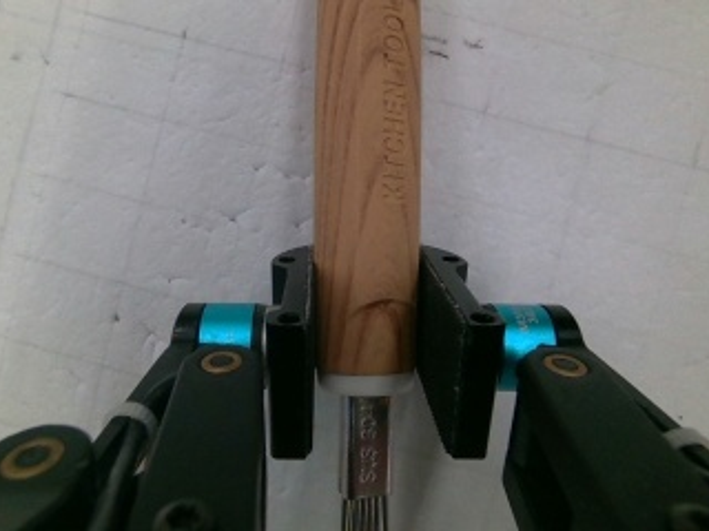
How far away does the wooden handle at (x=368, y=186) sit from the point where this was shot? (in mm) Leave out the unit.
81
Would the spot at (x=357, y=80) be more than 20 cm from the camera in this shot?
no
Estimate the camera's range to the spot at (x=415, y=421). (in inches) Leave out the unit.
4.4
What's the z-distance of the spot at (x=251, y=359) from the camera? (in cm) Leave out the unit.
6.7
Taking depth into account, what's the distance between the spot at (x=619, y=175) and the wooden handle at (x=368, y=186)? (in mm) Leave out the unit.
65
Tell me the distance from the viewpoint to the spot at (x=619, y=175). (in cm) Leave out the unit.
11.2
